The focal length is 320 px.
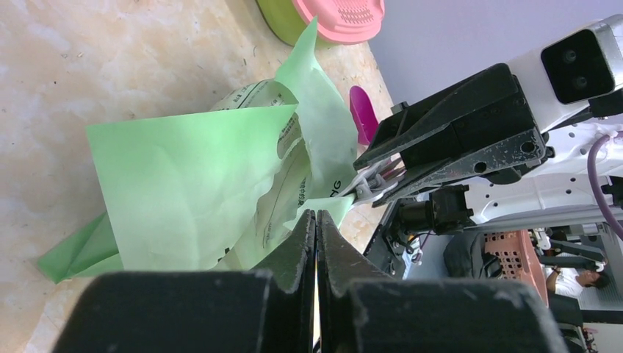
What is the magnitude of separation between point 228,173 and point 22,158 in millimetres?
160

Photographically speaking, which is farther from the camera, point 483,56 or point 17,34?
point 483,56

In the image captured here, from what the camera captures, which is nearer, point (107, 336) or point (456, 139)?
point (107, 336)

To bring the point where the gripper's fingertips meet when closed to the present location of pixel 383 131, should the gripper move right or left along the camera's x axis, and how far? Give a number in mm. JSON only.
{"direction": "right", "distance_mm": 56}

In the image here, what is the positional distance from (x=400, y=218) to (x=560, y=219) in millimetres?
397

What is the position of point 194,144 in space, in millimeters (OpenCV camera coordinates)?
(-63, -16, 163)

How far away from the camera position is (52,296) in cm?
21.6

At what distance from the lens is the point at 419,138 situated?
0.22m

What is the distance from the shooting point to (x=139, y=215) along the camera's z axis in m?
0.15

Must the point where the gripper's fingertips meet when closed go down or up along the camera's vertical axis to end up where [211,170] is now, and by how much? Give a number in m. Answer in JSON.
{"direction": "up", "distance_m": 0.023}

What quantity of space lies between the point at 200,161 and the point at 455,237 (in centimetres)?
81.4

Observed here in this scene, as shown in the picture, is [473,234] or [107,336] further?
[473,234]

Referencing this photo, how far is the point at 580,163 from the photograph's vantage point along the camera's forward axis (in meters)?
0.37

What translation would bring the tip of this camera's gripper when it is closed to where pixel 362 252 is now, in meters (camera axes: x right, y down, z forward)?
(0.079, 0.111, 0.396)

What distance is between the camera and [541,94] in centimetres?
22.2

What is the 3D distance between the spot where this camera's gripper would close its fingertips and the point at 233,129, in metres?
0.07

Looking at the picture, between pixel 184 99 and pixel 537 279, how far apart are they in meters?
1.05

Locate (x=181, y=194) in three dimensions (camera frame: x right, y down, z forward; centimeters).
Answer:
(-6.9, 0.9, 16.1)

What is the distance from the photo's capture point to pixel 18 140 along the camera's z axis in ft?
0.72

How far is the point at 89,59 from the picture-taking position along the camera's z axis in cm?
26.8

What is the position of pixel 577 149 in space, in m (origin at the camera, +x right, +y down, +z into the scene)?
(0.297, -0.031, 0.357)

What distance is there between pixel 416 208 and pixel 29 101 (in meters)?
0.60

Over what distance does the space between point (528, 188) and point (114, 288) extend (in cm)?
60.0

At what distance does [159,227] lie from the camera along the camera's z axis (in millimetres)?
157

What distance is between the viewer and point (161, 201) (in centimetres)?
15.4

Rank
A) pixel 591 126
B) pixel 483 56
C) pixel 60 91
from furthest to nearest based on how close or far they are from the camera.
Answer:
pixel 483 56
pixel 591 126
pixel 60 91

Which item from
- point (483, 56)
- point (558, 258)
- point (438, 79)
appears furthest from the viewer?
point (558, 258)
